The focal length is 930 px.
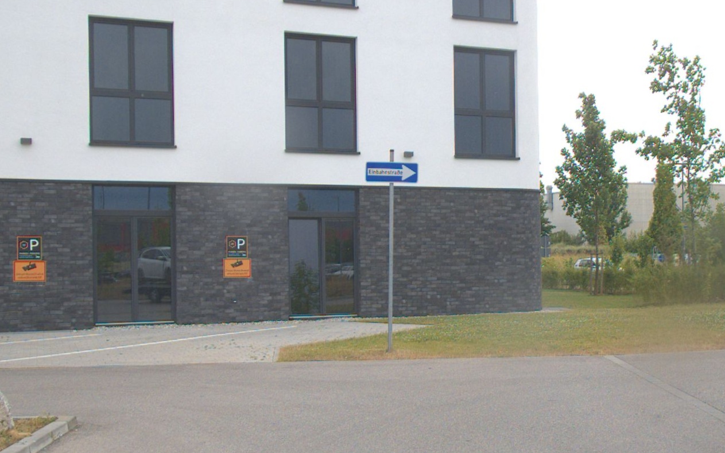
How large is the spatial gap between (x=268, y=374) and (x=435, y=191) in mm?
10826

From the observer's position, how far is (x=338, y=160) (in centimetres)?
2117

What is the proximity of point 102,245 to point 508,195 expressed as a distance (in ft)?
31.0

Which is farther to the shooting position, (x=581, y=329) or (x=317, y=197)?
(x=317, y=197)

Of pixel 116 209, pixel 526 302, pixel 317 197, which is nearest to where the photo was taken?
pixel 116 209

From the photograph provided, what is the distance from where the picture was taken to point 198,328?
1906cm

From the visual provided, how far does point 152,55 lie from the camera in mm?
20330

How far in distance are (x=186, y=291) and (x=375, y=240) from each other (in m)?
4.39

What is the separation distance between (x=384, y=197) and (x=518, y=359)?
8867 millimetres

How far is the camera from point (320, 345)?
1543cm

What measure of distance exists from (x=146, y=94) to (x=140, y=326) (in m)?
4.67

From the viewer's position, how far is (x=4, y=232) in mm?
18900

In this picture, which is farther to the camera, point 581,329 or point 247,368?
point 581,329

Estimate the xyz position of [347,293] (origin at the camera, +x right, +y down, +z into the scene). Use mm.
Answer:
(-357, 1486, 21694)

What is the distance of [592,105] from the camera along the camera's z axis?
31997 mm

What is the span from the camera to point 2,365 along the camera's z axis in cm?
1331

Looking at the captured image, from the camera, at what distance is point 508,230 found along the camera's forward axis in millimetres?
22442

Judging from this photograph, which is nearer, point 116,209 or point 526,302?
point 116,209

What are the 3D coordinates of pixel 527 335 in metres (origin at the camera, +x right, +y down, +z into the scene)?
(2.84, 1.78, 15.75)

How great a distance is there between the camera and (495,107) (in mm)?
23019

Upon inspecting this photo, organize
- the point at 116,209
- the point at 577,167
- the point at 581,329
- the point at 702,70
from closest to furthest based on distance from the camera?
1. the point at 581,329
2. the point at 116,209
3. the point at 702,70
4. the point at 577,167

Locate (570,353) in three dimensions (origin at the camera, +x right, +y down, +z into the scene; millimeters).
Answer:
(3071, 1800, 13509)

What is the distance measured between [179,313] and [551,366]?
33.3ft
